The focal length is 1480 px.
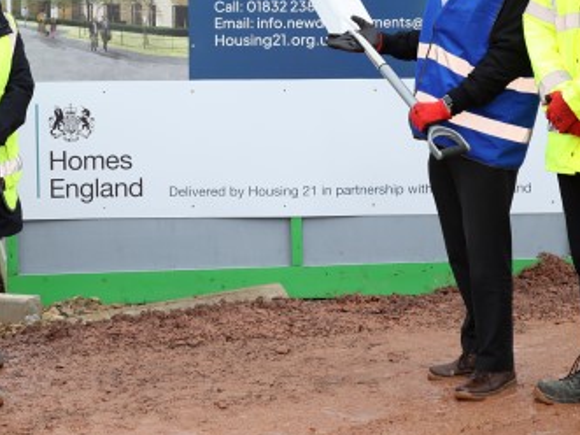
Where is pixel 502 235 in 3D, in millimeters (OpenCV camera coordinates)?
(837, 71, 5920)

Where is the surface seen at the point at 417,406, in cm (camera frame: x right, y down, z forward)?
(51, 75, 597)

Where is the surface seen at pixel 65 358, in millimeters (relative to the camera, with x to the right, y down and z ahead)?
(-1044, 655, 6901)

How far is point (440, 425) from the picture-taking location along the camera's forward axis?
5693 millimetres

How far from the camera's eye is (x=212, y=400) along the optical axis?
20.2 feet

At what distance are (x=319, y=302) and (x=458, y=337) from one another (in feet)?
3.37

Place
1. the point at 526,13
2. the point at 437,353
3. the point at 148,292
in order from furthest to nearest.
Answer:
the point at 148,292
the point at 437,353
the point at 526,13

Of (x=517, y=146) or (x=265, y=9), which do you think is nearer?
(x=517, y=146)

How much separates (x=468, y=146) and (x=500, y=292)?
611 millimetres

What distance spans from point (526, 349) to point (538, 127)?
5.68 feet

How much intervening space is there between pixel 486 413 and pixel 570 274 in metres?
2.75

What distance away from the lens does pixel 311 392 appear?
6.26 m

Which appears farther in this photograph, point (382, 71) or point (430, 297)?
point (430, 297)

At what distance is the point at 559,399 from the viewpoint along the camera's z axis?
589 cm

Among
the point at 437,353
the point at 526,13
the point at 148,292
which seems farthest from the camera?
the point at 148,292

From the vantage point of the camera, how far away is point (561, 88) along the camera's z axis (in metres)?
5.41

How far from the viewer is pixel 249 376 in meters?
6.54

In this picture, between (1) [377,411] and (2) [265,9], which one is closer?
(1) [377,411]

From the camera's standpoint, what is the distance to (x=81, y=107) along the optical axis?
8.01 meters

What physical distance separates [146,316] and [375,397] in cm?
196

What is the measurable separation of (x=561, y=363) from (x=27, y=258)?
9.83 feet

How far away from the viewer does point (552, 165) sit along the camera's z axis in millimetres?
5686

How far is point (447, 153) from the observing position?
19.2 feet
